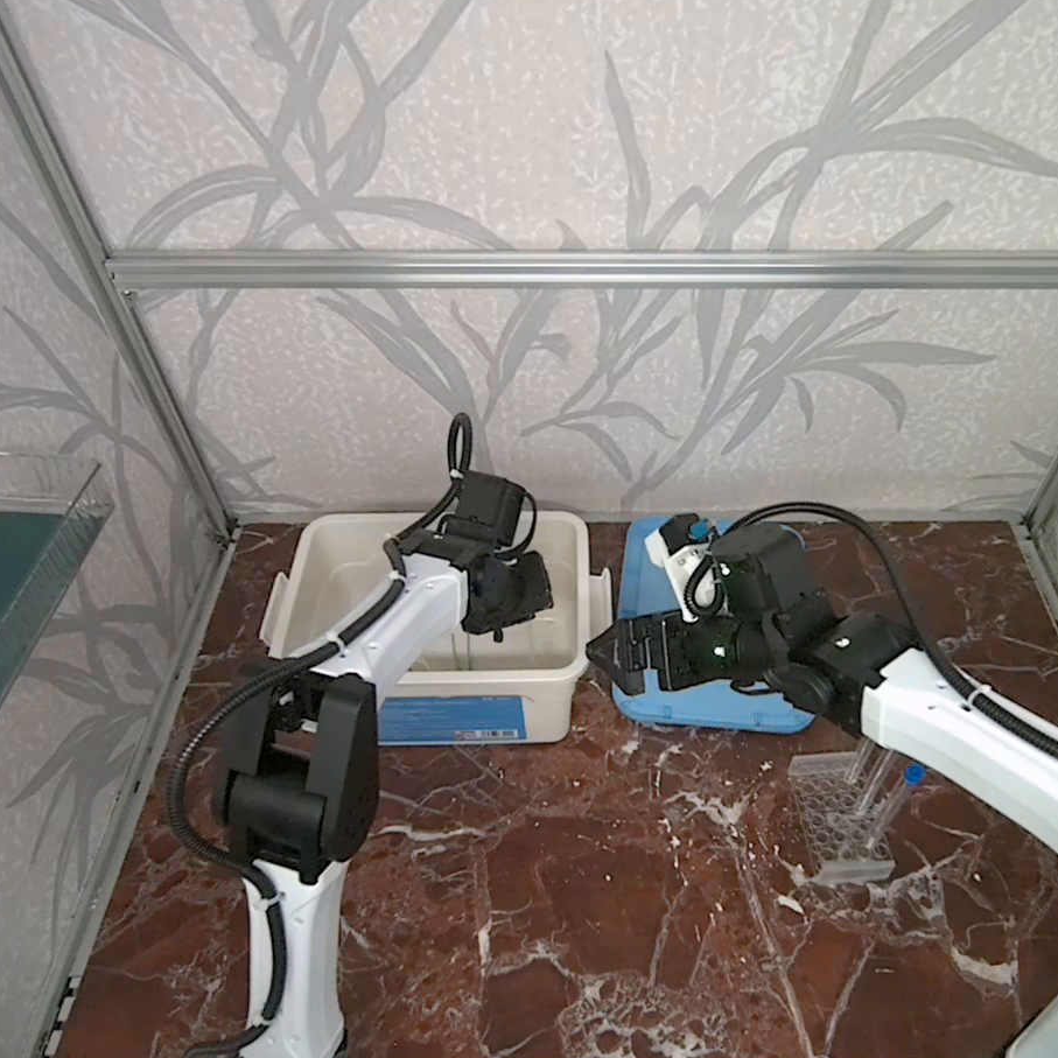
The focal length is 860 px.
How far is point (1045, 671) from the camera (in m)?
1.078
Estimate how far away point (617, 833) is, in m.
0.937
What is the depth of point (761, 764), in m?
0.991
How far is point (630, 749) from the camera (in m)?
1.003
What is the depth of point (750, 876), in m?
0.906
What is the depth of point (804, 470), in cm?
122.9
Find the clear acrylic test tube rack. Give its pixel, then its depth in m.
(827, 790), 0.940 m
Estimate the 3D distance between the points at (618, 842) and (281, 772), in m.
0.455
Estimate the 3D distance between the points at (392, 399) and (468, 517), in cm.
40.1
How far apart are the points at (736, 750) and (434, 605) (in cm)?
46.9
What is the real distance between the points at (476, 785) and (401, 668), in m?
0.365
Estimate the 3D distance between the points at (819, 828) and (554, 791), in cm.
29.1
